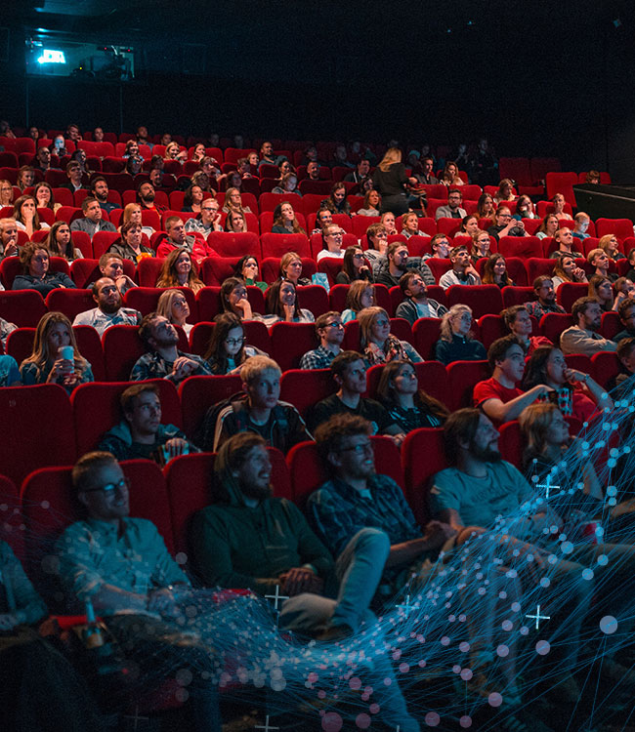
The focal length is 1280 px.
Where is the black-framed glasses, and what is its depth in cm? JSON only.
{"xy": [110, 487], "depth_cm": 403.9}
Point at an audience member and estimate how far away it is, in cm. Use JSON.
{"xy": [145, 429], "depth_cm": 478.9}
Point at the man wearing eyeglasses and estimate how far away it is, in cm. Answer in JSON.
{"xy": [367, 517], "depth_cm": 438.2}
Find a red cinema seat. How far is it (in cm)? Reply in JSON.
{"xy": [319, 471], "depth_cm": 452.8}
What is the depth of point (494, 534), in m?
4.532
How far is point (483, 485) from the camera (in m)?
4.732
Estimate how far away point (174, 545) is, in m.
4.214
